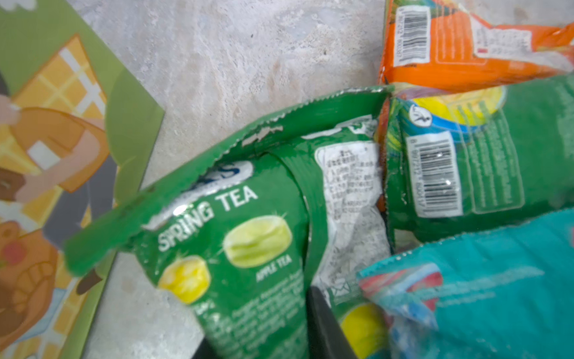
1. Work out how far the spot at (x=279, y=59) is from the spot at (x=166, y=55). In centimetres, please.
7.7 centimetres
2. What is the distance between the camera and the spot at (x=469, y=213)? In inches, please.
4.1 inches
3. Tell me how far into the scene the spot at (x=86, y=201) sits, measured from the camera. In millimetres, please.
96 millimetres
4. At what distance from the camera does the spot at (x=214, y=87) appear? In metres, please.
0.145 metres
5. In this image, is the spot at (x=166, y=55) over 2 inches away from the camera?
yep
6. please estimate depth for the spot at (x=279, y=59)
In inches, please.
6.0 inches
